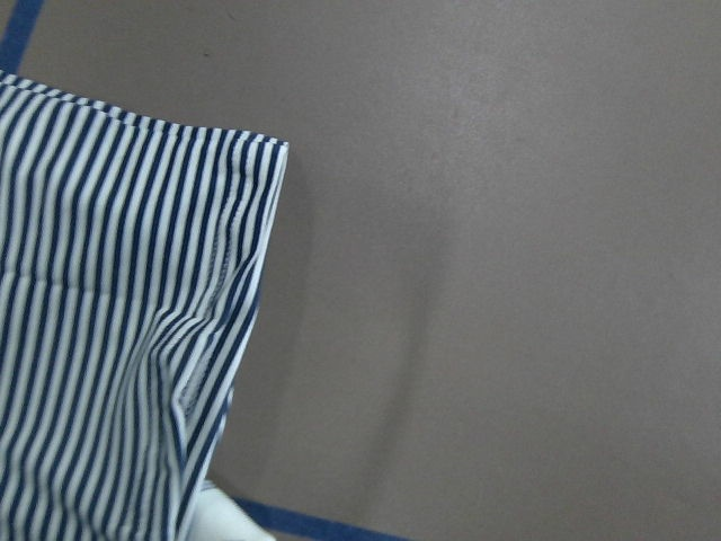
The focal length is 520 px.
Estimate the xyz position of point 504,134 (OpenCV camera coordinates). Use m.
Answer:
(0.070, -0.066, 0.256)

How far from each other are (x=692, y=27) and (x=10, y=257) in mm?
350

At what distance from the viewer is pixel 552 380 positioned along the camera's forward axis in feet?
0.828

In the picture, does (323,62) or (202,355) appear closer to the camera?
(202,355)

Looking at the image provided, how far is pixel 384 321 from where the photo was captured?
0.238 m

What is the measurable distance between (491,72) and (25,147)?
209 mm

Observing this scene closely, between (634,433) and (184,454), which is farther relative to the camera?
(634,433)

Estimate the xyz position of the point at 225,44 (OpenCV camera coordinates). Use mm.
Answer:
(-61, -101, 233)

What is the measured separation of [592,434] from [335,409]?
128mm

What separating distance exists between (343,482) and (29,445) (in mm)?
125

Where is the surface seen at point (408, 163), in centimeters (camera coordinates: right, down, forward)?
(2.2, -4.9, 24.5)

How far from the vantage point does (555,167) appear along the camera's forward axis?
10.23 inches

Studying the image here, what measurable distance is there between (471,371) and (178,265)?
0.457ft

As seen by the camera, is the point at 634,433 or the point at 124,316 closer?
the point at 124,316

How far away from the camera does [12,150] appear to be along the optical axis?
20.5 centimetres

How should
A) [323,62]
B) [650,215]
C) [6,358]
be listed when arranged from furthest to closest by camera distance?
[650,215]
[323,62]
[6,358]

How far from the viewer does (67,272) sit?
207 millimetres

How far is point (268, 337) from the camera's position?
22.6 centimetres

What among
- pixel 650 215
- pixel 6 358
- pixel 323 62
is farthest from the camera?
pixel 650 215

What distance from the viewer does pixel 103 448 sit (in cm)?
20.4

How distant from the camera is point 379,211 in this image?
0.792 ft

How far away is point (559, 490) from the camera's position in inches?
9.79

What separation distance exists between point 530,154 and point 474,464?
15.1 cm
